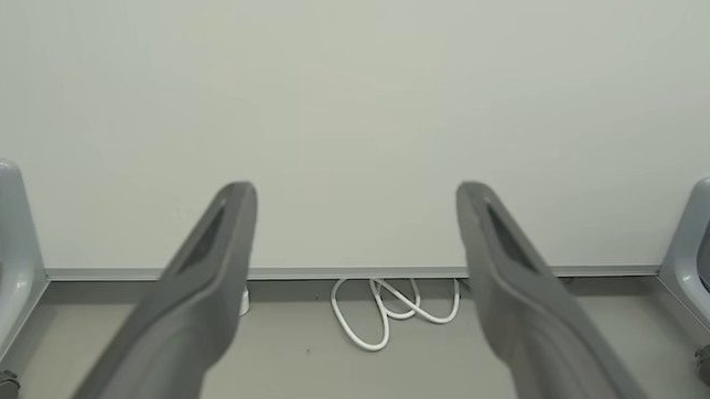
<question>If I drew a straight line from the point at (10, 291) to the point at (329, 22), how long would it be (mm)? A rough figure will do.</question>
<answer>524 mm</answer>
<question>How far is the point at (389, 101) located from the point at (434, 268) (mm)? A rough figure will do.</question>
<answer>277 mm</answer>
<question>Is the point at (434, 268) in front of the point at (590, 45), as seen from the camera?</question>
<answer>no</answer>
<question>Please report the distance between the lens and the point at (329, 22). [mm] A rough figure will do.</question>
<answer>595 mm</answer>
<question>camera to the point at (10, 291) distance pls
[mm] A rough figure will do.</question>
<answer>696 mm</answer>
<question>What's the depth of the point at (448, 62) in this frame (mm)? A rough figure will do.</question>
<answer>633 mm</answer>
